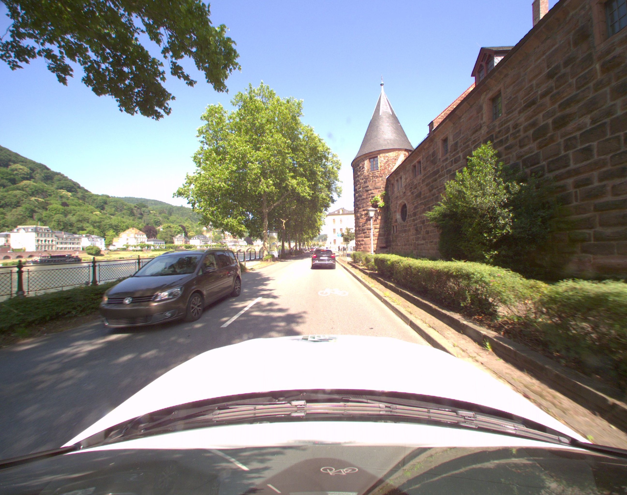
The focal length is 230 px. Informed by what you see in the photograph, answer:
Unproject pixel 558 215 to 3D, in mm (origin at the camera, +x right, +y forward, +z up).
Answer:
(7984, 7775, 995)

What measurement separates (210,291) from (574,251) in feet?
35.7

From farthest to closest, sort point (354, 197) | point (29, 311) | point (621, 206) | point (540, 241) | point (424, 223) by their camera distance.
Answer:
point (354, 197), point (424, 223), point (540, 241), point (621, 206), point (29, 311)

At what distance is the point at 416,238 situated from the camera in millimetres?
18932

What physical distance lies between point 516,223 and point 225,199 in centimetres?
2278

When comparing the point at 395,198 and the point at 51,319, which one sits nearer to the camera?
the point at 51,319

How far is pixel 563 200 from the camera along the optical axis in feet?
24.8

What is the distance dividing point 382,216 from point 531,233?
17848 millimetres

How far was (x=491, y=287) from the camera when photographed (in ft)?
11.0

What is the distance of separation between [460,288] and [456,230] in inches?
290

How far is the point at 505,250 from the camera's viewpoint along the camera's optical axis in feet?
27.7

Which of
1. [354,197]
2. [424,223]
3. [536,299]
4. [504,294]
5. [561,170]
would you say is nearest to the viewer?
[536,299]

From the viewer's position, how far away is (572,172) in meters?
7.26

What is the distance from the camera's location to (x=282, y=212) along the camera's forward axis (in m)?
41.7

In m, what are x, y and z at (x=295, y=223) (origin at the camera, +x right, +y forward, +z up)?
(-5.14, 53.17, 5.08)

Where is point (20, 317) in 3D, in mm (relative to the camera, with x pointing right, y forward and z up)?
(-5875, 4632, -1394)

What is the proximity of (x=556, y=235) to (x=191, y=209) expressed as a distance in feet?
109

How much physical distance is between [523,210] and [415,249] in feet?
35.1

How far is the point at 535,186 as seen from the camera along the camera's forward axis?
8.57 m

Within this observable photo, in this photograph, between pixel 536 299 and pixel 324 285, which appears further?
pixel 324 285

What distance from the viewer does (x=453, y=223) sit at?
10.6 meters

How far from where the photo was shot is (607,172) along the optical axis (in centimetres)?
643

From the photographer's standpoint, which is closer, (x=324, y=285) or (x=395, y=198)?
(x=324, y=285)
